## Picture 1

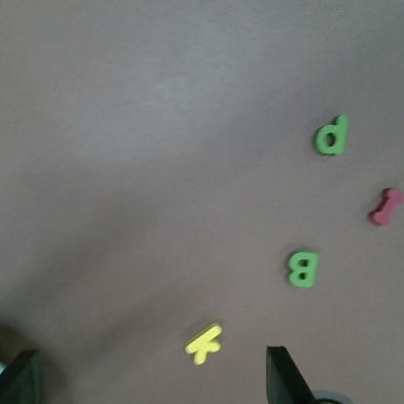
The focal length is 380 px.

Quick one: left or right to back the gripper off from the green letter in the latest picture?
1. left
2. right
1
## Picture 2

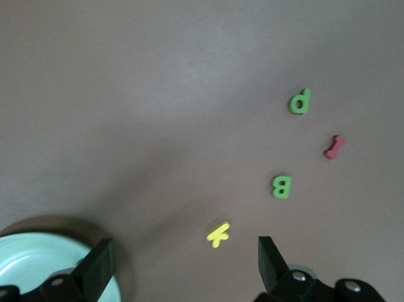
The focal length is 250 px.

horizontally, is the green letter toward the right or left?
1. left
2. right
2
